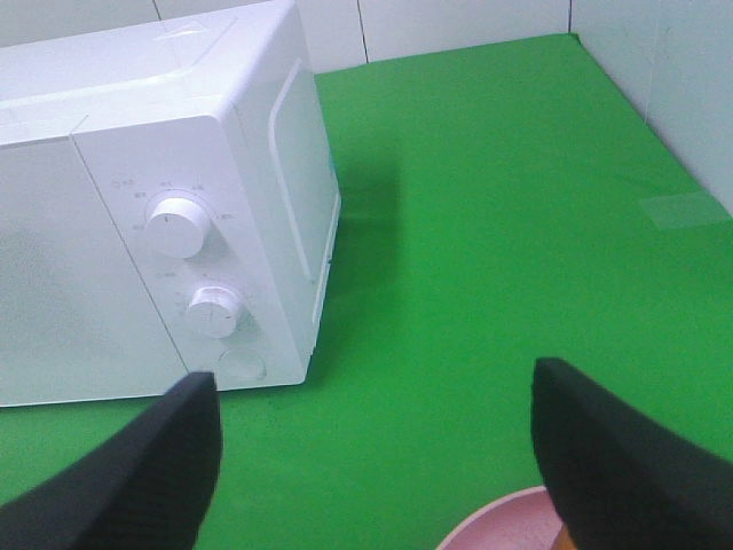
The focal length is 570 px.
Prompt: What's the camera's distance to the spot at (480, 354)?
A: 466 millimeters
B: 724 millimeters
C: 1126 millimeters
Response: A

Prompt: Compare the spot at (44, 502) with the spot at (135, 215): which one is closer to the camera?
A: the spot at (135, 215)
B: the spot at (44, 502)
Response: B

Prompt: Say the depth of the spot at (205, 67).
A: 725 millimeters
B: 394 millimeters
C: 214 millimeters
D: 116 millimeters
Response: B

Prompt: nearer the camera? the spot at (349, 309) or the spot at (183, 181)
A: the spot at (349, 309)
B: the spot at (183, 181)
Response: B

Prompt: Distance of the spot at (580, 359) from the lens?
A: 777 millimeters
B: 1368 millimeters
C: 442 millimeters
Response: C

